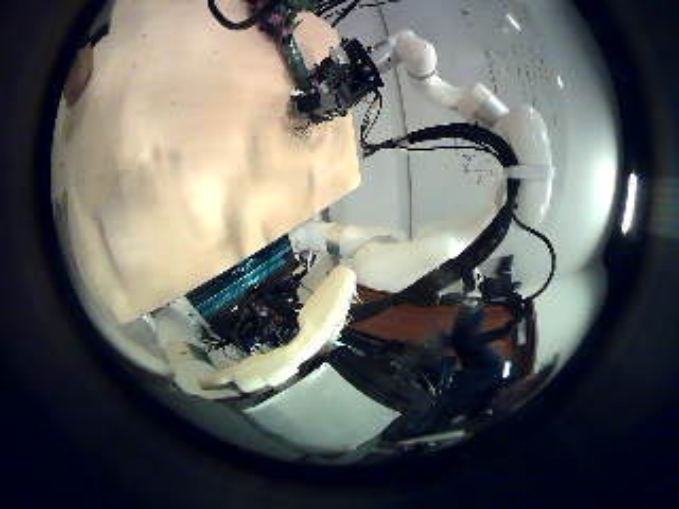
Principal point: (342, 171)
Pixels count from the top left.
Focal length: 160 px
Could you estimate how far point [302, 49] is from the camera? Answer in a sentence.
Answer: The distance from the camera to point [302, 49] is 45.0 centimetres.
Need to know if point [310, 170] is further from the camera than point [357, 247]. True or false?
Answer: True
Find the depth of point [317, 32]. Answer in a sentence.
Answer: The range from the camera to point [317, 32] is 51.2 centimetres.
Quick one: depth of point [404, 81]? Answer in a sentence.
Answer: From the viewpoint of this photo, point [404, 81] is 97.4 centimetres away.
Give the depth of point [416, 276] relative to the camera. Answer in a sentence.
Answer: Measured from the camera, point [416, 276] is 21.9 centimetres away.
depth of point [204, 170]
Answer in a sentence.
Answer: The range from the camera to point [204, 170] is 23.6 centimetres.
